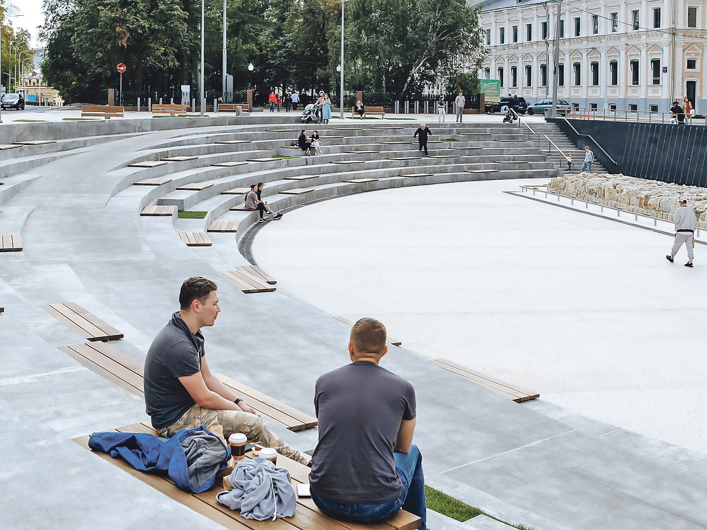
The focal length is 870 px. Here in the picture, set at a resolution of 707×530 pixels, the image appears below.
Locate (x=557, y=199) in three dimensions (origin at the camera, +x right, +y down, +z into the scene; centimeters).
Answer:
(752, -243, 3217)

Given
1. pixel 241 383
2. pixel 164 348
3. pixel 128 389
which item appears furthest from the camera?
pixel 241 383

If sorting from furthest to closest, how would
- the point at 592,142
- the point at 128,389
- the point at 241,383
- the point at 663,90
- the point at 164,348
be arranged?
the point at 663,90
the point at 592,142
the point at 241,383
the point at 128,389
the point at 164,348

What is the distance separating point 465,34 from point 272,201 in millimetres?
34380

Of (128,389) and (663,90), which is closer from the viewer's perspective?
(128,389)

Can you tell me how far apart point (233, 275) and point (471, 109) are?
47.2 m

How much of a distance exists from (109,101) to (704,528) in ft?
135

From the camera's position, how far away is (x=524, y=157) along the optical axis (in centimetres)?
4231

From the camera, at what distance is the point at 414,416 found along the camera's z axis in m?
4.56

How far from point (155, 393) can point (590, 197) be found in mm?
27597

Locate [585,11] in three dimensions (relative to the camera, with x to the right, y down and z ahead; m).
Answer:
(19.11, -20.92, 72.16)

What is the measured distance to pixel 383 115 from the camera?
2118 inches

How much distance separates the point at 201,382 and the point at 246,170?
2533 cm

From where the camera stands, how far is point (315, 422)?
7269mm

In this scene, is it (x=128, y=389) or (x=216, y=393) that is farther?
(x=128, y=389)

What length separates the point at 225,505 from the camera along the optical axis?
4.51m

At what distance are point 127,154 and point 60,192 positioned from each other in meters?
6.82

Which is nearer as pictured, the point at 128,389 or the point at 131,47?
the point at 128,389

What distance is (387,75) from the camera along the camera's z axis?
193 feet

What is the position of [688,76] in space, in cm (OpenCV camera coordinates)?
(2518, -1418, 6577)

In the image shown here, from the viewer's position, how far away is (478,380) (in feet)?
32.7

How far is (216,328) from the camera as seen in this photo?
10527mm

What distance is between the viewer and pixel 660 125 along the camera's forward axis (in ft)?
131
